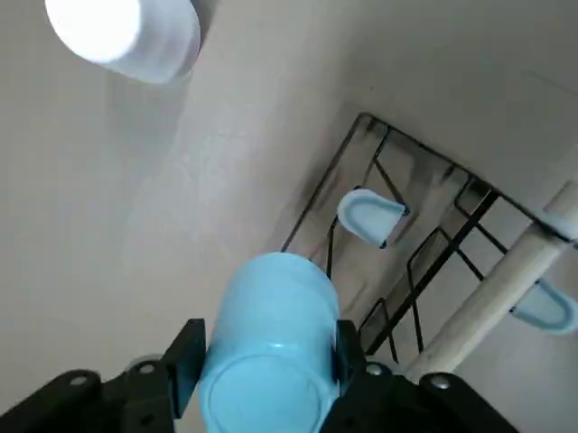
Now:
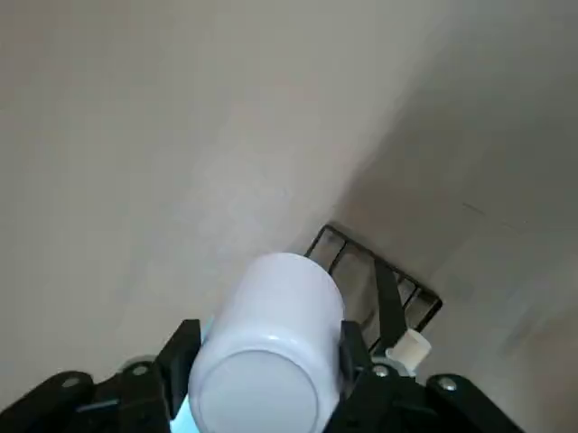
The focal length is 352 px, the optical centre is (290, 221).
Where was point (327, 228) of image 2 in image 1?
[363, 116]
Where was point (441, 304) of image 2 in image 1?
[497, 195]
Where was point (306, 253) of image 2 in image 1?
[340, 149]
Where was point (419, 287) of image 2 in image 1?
[473, 177]
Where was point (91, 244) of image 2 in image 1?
[69, 163]
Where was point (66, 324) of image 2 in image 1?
[52, 263]
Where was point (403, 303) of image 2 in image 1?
[452, 199]
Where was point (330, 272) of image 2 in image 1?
[369, 170]
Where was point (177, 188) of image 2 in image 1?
[172, 80]
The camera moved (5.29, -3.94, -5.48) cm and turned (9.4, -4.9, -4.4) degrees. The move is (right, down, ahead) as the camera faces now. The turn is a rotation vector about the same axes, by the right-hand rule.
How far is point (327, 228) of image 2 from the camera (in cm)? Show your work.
Match in image 1: (363, 116)
Lens distortion: small
Without the rotation = (363, 116) rotated by (-9.4, 4.9, 4.4) degrees = (398, 182)
Disparity in x = 398 - 327 = 71 px
Pixels from centre = 398 - 290 = 108 px
Depth = (focal length * move right - pixels from centre * move ahead) / disparity = (352 * 5.29 - 108 * (-5.48)) / 71 = (1862.08 - (-591.84)) / 71 = 2453.92 / 71 = 34.6 cm
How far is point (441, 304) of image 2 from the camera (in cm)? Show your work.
Match in image 1: (497, 195)
Lens distortion: small
Without the rotation = (497, 195) rotated by (-9.4, 4.9, 4.4) degrees = (540, 271)
Disparity in x = 540 - 441 = 99 px
Pixels from centre = 540 - 290 = 250 px
Depth = (focal length * move right - pixels from centre * move ahead) / disparity = (352 * 5.29 - 250 * (-5.48)) / 99 = (1862.08 - (-1370)) / 99 = 3232.08 / 99 = 32.6 cm
